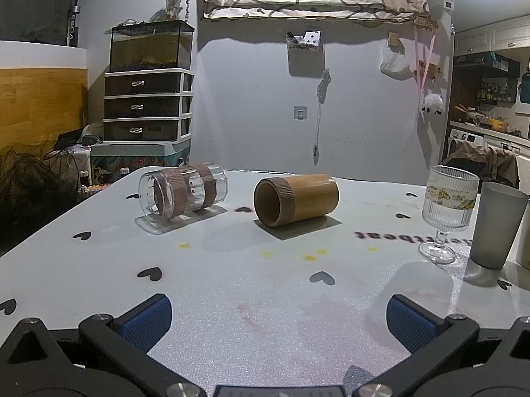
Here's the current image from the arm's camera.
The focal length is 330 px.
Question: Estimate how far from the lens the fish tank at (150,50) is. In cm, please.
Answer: The depth is 106.8 centimeters.

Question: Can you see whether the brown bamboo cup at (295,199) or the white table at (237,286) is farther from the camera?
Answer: That's the brown bamboo cup.

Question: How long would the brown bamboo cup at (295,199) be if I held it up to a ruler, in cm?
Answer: Best guess, 13.5 centimeters.

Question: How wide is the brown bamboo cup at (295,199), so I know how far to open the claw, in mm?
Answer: Just about 70 millimeters.

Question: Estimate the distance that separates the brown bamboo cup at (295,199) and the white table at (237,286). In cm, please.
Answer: Roughly 17.6 centimeters.

